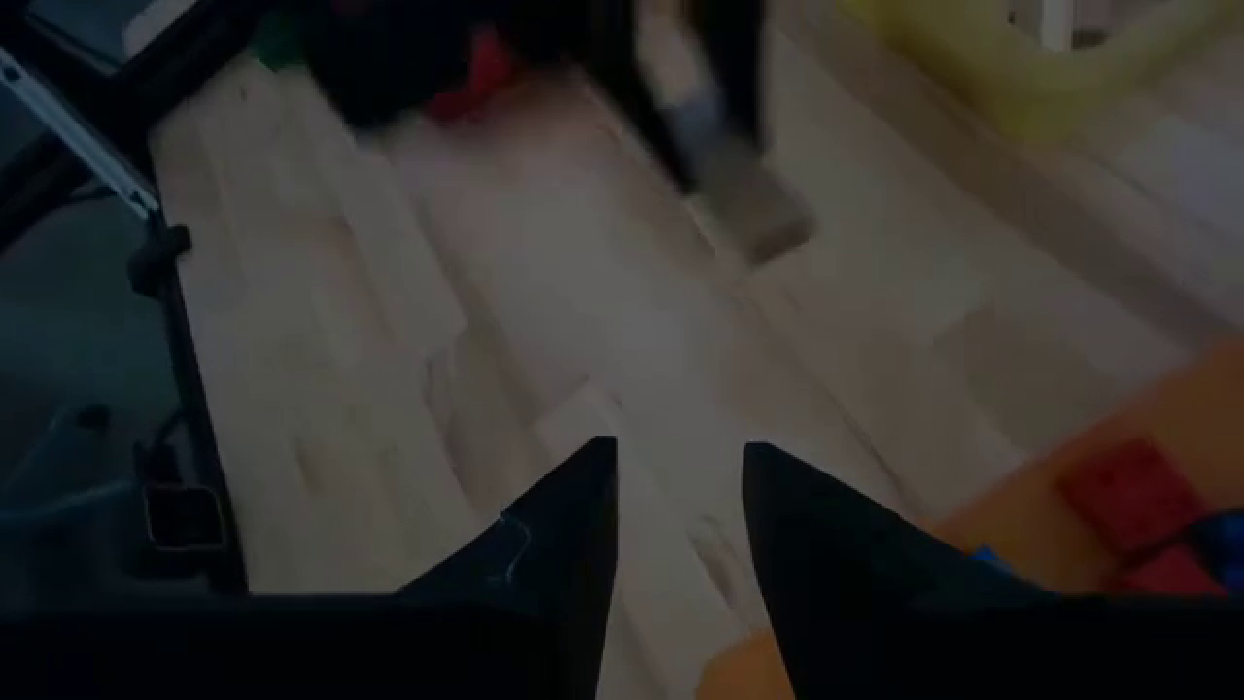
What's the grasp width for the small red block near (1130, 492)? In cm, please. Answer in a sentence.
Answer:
For the small red block near (1130, 492), the width is 3.3 cm.
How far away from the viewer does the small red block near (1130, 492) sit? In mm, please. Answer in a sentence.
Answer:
From where the picture was taken, the small red block near (1130, 492) is about 228 mm away.
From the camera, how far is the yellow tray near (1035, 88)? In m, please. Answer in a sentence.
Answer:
Along the camera's viewing axis, the yellow tray near (1035, 88) is 0.263 m out.
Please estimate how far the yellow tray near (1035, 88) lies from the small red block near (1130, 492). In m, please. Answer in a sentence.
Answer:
Measured point to point, the yellow tray near (1035, 88) and the small red block near (1130, 492) are 0.166 m apart.
